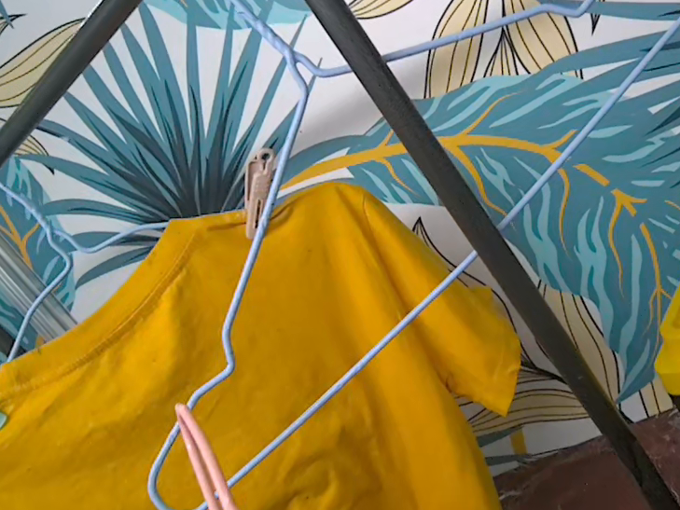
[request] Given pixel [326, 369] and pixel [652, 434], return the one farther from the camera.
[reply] Pixel [652, 434].
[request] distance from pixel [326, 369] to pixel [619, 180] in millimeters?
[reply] About 367 millimeters.
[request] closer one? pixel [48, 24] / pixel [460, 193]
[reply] Pixel [460, 193].
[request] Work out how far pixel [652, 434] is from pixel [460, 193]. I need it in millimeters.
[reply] About 532 millimeters.
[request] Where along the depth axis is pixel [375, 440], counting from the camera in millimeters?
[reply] About 591 millimeters.
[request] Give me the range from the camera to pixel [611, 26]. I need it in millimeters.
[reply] About 587 millimeters.
